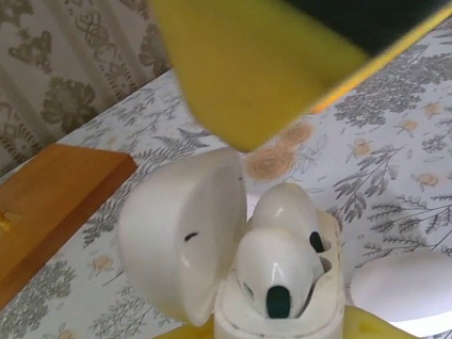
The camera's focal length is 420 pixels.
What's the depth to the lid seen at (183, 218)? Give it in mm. Roughly 62 millimetres.
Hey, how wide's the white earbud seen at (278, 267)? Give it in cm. Roughly 1.4 centimetres.
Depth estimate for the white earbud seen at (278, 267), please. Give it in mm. Roughly 65 millimetres.
